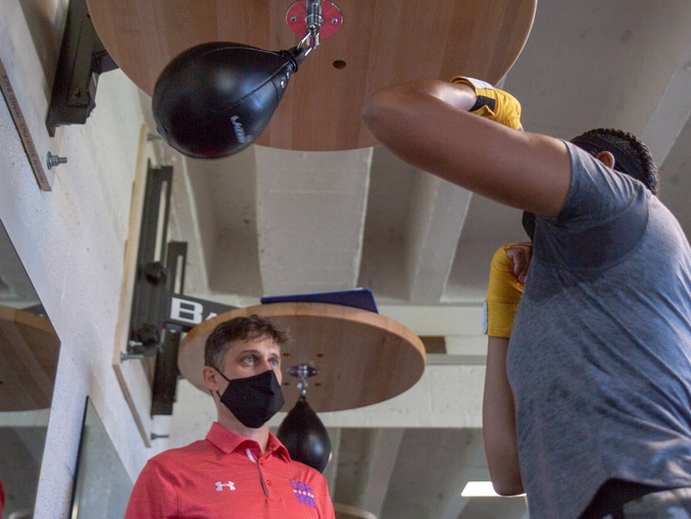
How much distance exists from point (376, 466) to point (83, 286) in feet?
9.61

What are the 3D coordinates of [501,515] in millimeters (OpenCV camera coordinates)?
(935, 1530, 5395)

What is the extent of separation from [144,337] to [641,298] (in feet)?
7.31

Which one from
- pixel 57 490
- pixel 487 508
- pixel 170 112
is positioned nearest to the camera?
pixel 170 112

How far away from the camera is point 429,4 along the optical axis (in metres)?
1.55

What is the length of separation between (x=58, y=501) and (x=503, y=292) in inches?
49.1

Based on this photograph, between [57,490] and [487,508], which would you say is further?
[487,508]

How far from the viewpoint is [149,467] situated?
1.94m

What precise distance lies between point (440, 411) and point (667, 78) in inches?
82.1

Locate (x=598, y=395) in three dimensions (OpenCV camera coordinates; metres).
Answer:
(0.25, 0.14, 0.89)

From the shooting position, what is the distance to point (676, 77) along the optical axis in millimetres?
3058

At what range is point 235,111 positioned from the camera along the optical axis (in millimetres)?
1382

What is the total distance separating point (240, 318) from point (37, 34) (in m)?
0.85

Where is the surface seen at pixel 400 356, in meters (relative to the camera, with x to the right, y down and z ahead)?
(0.17, 0.30, 2.81)

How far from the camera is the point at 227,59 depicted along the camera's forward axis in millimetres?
1401

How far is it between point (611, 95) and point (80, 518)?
100 inches

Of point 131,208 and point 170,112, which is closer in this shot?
point 170,112

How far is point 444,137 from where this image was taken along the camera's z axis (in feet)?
3.18

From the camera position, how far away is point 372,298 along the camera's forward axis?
2.62 m

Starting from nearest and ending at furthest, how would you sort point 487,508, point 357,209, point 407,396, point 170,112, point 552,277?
point 552,277, point 170,112, point 357,209, point 407,396, point 487,508

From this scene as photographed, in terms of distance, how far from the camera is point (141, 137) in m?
3.40

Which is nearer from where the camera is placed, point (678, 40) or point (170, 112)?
point (170, 112)

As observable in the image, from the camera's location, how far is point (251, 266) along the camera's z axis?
15.7 ft
